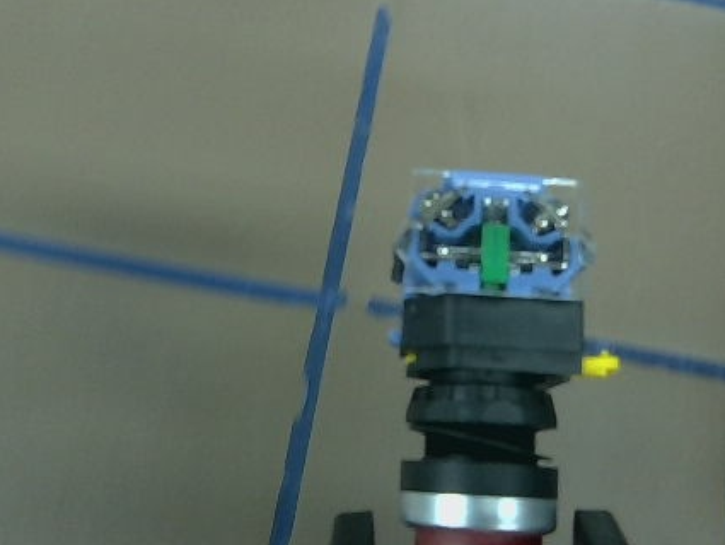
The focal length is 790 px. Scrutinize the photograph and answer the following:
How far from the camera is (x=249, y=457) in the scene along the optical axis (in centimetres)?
41.2

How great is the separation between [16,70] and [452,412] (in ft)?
1.374

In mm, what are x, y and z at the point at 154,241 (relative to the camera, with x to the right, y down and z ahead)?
(-114, -17, 443)

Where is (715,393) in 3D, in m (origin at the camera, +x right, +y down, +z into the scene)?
(0.198, 0.068, 0.433)

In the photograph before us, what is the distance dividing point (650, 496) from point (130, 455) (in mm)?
273

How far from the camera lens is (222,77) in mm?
474

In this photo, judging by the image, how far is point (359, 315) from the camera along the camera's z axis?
436mm

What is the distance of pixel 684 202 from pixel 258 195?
0.253m

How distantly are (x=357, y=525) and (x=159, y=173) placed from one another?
34.2cm

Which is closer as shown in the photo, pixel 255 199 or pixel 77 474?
pixel 77 474

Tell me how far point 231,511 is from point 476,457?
29.4 cm

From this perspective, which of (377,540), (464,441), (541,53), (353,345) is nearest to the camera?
(464,441)

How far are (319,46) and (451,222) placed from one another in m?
0.362

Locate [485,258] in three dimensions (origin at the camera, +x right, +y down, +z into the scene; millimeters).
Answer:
(22, -2, 140)

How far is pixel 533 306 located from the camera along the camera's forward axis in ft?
0.447

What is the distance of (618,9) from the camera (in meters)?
0.502

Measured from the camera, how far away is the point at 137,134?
1.512ft

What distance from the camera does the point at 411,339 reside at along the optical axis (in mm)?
142

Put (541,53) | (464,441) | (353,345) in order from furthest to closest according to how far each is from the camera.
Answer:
(541,53) > (353,345) > (464,441)

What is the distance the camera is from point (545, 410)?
138mm

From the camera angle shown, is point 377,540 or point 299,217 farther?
point 299,217

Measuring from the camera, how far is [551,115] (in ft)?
1.567

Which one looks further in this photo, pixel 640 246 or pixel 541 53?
pixel 541 53
